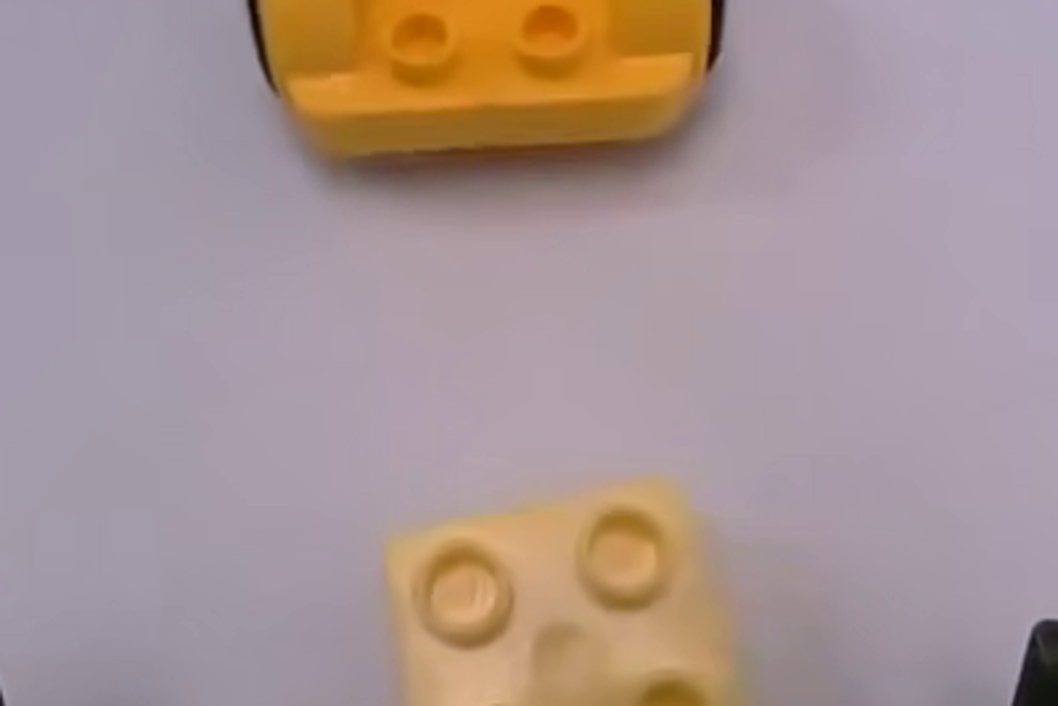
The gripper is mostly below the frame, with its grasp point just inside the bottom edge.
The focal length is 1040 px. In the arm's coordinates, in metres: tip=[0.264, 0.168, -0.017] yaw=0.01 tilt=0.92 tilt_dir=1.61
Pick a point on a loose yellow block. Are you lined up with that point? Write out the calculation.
Loose yellow block: pixel (567, 667)
Where the gripper would land if lowered straight down: (512, 695)
Gap right in the image: about 0.005 m
Gap up in the image: about 0.003 m
Image right, in the arm's axes = (cos(yaw), sin(yaw)) = (cos(0.01), sin(0.01)) = (1.000, 0.010)
Image up, in the arm's axes = (-sin(yaw), cos(yaw)) = (-0.010, 1.000)
Move = gap right * image right + gap up * image up = 0.005 * (1.000, 0.010) + 0.003 * (-0.010, 1.000) = (0.005, 0.003) m
Target = tip + move = (0.264, 0.168) + (0.005, 0.003) = (0.269, 0.171) m
Length of the move = sqrt(0.005^2 + 0.003^2) = 0.006 m
Lined up (within 0.02 m)? 0.006 < 0.02, so yes
